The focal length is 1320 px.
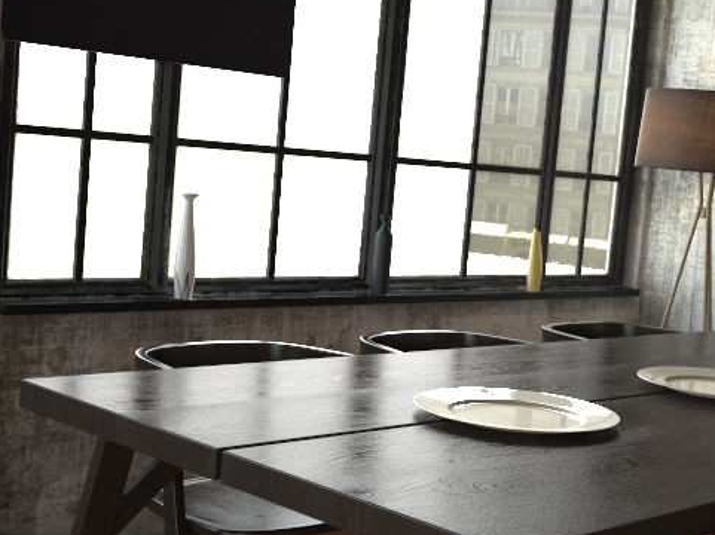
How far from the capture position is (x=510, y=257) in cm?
660

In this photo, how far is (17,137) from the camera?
472cm

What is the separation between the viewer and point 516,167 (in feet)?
21.4

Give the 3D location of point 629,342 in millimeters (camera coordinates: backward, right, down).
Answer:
(-4936, 1034, 286)

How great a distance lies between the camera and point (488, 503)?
2.49m

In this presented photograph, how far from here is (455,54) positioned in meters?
6.14

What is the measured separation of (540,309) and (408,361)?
2.69m

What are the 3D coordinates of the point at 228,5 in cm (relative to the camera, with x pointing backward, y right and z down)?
(-515, -49, -101)

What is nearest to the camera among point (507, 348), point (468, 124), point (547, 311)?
point (507, 348)

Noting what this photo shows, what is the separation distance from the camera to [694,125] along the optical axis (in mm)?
6101

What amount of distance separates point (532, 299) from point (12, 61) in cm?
296

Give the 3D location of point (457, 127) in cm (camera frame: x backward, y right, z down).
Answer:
(-621, 47, -66)

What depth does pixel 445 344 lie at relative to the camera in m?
4.92

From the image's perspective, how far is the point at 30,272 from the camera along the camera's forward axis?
190 inches

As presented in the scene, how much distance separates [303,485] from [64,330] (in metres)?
2.45

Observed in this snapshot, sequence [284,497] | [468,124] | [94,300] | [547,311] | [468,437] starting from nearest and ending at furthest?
[284,497]
[468,437]
[94,300]
[468,124]
[547,311]

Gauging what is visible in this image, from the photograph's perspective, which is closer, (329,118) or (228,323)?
(228,323)

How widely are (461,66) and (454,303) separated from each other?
3.67 ft

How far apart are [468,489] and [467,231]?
12.5ft

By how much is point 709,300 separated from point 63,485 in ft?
11.0

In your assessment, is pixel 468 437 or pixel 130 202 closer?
pixel 468 437

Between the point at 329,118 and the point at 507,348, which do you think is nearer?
the point at 507,348

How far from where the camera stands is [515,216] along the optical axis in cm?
658
